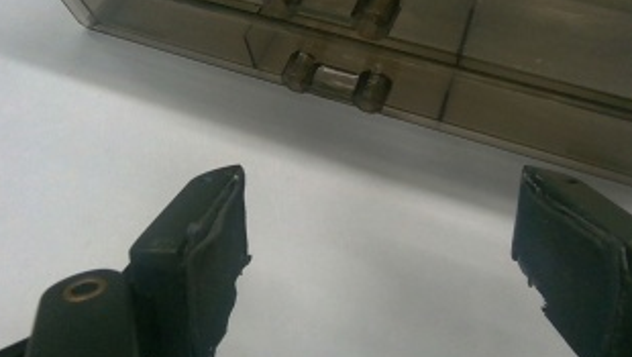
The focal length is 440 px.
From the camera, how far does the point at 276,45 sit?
0.495 feet

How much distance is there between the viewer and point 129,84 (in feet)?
0.585

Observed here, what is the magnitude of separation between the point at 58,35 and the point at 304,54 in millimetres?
117

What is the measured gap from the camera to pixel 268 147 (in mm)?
160

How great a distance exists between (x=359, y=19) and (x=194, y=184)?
0.191 ft

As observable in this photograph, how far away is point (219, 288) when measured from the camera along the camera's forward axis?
0.080 meters

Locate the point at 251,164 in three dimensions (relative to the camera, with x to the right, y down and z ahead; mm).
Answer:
(-22, -5, 158)

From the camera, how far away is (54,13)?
0.198 m

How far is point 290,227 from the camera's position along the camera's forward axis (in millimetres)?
147

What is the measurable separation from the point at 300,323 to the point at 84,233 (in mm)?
80

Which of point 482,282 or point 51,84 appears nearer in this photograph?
point 482,282

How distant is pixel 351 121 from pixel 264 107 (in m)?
0.033

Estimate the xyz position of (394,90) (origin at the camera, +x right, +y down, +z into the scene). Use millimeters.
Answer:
(26, -29, 146)

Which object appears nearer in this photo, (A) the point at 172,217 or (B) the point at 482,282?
(A) the point at 172,217

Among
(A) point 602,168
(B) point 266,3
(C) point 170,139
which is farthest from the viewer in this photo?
(C) point 170,139

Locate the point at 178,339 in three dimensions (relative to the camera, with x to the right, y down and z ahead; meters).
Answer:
(-0.021, 0.025, 0.071)

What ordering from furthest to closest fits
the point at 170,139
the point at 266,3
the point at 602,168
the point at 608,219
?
the point at 170,139, the point at 602,168, the point at 266,3, the point at 608,219

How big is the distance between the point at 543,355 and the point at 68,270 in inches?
5.90

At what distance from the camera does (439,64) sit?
12.7cm

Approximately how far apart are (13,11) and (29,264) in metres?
0.119

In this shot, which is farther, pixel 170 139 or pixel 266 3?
pixel 170 139

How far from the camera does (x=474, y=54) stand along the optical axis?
0.389ft

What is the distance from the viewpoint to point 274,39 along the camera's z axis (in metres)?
0.148
